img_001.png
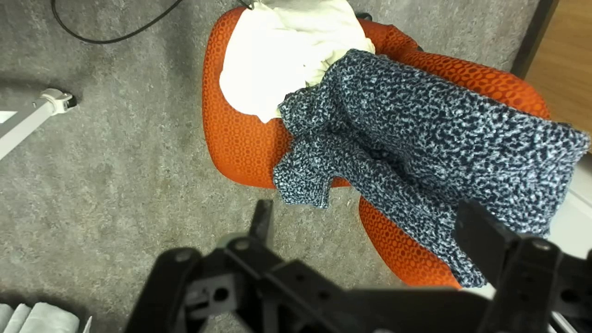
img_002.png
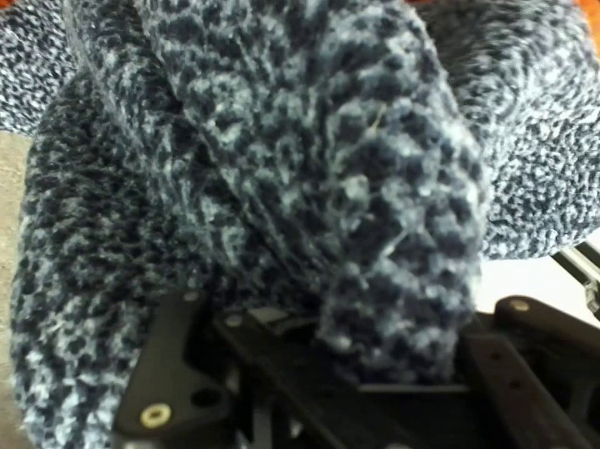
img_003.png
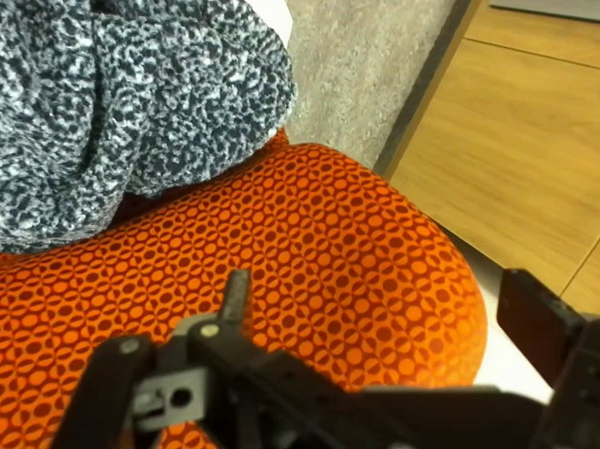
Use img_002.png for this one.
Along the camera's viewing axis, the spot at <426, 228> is 0.11 metres out.
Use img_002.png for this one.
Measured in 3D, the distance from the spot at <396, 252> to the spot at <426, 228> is 0.01 metres.
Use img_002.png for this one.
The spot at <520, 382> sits 0.09 metres from the camera.
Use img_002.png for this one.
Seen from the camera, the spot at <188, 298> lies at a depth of 0.13 metres.
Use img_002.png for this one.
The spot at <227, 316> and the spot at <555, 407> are 0.07 metres apart.
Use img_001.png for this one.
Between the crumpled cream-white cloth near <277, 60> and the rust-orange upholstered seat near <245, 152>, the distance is 0.31 metres.
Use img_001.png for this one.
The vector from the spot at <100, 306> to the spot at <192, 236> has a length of 0.69 metres.
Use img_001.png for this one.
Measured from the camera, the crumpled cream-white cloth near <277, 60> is 0.76 metres away.
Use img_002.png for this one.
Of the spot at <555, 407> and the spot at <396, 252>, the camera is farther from the spot at <396, 252>.
